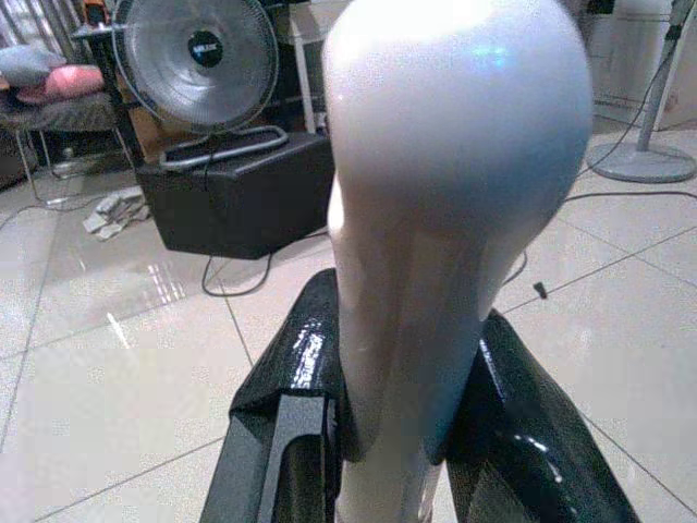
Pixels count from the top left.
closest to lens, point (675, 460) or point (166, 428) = point (675, 460)
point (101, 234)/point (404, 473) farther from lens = point (101, 234)
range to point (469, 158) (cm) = 5.3
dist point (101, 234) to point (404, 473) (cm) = 173.7
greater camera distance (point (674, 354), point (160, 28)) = point (160, 28)
